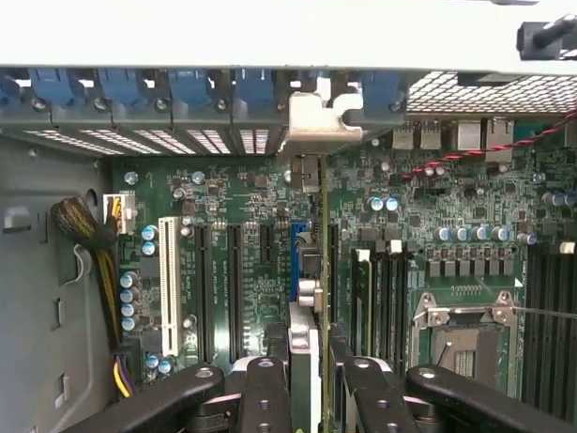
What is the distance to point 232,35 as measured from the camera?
0.09 m

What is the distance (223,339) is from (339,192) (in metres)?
0.12

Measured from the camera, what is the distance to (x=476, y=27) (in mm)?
91

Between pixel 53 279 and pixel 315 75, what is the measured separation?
5.97 inches

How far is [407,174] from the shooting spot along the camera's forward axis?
0.742ft

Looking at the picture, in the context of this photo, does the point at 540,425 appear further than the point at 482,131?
No

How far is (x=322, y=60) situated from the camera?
0.09 metres

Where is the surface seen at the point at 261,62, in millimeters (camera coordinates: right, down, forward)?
(-6, -36, 88)

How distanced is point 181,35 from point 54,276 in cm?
14.3

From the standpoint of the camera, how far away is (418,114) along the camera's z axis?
206 mm

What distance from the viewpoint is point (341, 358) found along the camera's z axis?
4.67 inches

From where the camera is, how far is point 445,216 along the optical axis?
0.813 ft

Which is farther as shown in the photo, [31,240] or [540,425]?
[31,240]

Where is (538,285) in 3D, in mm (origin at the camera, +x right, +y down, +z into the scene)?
(172, 47, 254)

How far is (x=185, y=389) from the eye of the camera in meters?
0.09

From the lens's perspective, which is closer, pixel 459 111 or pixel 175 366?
pixel 459 111

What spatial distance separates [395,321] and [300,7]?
0.21 metres
